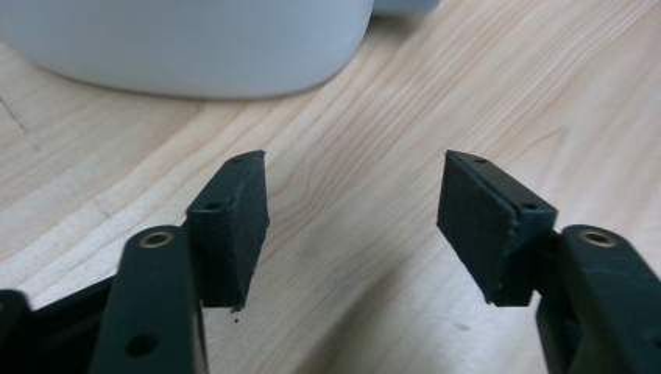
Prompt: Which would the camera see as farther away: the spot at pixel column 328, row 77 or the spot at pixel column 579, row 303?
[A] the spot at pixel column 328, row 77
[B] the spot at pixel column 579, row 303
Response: A

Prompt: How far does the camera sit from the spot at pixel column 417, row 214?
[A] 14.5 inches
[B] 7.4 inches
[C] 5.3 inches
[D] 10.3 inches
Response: C

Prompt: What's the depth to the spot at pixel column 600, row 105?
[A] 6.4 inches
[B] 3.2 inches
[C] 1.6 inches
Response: A

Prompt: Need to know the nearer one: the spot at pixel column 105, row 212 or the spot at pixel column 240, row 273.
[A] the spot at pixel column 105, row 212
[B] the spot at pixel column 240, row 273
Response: B

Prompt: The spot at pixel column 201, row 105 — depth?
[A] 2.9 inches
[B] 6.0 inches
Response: B

